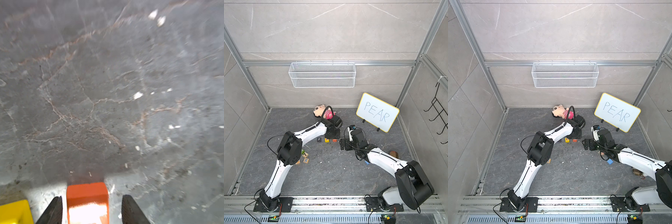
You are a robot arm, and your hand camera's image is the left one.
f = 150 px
| lateral move to align with the orange block near (87, 209) | 0.3 cm to the left |
